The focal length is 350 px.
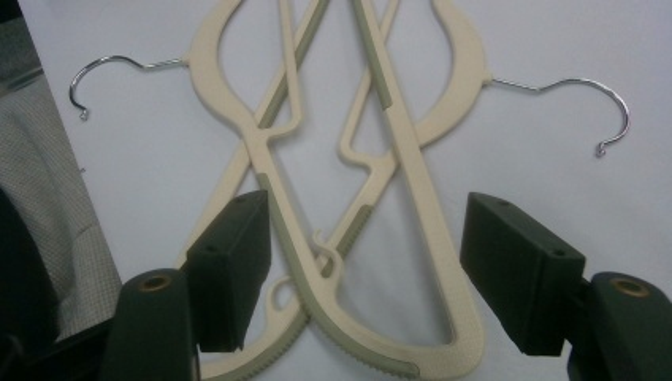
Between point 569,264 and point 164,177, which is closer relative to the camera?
point 569,264

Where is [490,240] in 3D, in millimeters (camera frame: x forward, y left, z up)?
(86, -39, -13)

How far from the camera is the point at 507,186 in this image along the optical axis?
17.9 centimetres

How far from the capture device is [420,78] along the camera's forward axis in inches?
8.39

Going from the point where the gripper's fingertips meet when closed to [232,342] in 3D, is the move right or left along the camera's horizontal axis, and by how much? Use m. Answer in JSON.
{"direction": "left", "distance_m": 0.030}

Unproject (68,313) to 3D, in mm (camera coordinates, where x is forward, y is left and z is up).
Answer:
(243, 190, -88)

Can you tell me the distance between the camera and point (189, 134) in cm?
20.8

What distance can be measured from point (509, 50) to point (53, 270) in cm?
35.3

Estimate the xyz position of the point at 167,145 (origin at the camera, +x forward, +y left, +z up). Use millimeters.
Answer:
(206, 101, 27)

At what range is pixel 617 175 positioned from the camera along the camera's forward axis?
0.18m

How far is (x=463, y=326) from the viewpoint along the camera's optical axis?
0.15 metres

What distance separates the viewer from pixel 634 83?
0.20m

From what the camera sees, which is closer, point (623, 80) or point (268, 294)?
point (268, 294)

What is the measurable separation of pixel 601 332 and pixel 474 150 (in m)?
0.14

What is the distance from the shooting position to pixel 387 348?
0.455 ft

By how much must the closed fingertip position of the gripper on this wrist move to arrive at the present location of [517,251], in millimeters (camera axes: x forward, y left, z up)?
(-36, -31, -7)

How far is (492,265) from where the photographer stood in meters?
0.09

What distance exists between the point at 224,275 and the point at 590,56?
252 mm

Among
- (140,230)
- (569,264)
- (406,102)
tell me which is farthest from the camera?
(406,102)

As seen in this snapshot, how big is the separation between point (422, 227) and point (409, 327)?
0.155 feet

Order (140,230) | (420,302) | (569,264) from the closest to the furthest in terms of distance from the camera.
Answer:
(569,264) → (420,302) → (140,230)

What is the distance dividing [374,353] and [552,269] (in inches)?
3.56

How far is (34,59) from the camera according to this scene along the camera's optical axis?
3.523ft

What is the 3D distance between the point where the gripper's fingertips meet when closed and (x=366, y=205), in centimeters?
6.3

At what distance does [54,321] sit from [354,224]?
22.4 centimetres

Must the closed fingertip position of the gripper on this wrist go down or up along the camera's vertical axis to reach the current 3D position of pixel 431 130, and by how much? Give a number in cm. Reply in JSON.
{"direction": "up", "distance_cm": 4.0}

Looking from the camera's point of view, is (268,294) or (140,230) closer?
(268,294)
